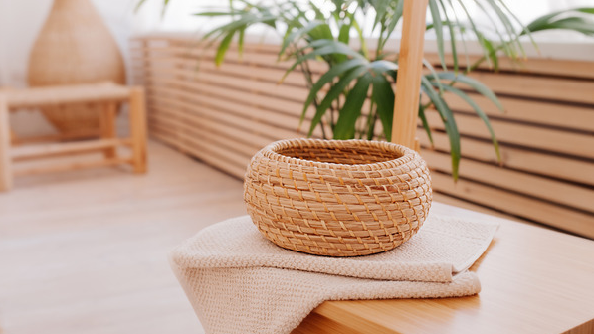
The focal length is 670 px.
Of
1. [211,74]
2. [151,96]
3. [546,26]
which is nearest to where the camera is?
[546,26]

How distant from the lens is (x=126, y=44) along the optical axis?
4.04 m

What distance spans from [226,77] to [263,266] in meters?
2.22

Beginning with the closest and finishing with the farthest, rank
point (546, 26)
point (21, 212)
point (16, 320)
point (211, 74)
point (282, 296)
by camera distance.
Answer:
point (282, 296)
point (546, 26)
point (16, 320)
point (21, 212)
point (211, 74)

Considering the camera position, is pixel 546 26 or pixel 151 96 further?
pixel 151 96

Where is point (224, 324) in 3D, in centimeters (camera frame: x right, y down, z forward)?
(-8, 17, 72)

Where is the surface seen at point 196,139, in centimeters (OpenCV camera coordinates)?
(-48, -13, 320)

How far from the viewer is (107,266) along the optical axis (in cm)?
181

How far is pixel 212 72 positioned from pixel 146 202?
2.59 ft

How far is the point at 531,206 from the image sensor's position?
147cm

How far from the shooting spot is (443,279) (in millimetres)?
655

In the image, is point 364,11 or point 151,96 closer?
point 364,11

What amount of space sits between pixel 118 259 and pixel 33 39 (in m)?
2.38

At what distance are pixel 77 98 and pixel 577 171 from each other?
6.63 feet

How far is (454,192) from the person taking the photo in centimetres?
166

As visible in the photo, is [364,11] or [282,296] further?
[364,11]

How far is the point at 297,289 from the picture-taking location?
0.66 meters

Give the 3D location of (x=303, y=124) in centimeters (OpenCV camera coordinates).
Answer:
(2, -14, 227)

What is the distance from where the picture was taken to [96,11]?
352 centimetres

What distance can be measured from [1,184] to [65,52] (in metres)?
1.02

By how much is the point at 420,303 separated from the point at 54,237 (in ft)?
5.47

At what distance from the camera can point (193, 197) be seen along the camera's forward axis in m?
2.54

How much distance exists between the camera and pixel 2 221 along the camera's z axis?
87.3 inches
